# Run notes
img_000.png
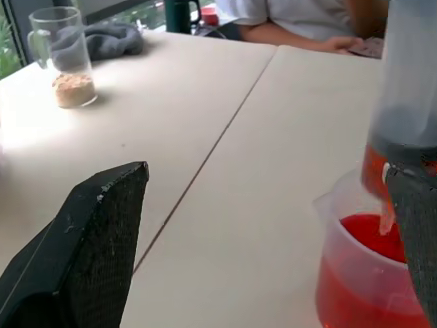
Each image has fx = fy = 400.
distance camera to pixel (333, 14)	37.5 inches.
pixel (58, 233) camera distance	2.7 inches.
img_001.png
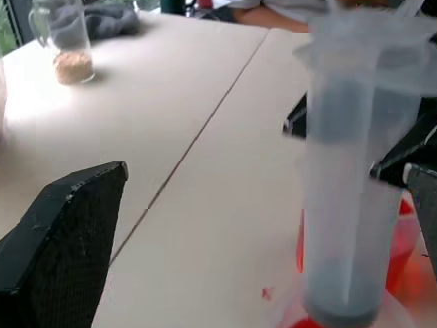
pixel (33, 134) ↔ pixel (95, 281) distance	16.8 inches.
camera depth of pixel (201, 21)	31.4 inches.
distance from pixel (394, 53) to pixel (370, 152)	1.2 inches.
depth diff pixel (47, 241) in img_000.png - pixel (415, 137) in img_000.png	-4.2 inches.
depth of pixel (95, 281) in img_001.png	3.2 inches.
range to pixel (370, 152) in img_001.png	4.9 inches.
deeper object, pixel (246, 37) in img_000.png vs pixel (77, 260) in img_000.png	Pixel (246, 37) in img_000.png.
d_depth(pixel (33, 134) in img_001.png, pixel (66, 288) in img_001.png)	15.4 inches.
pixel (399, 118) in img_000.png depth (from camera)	6.9 inches.
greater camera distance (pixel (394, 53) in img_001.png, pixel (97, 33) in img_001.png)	Pixel (97, 33) in img_001.png.
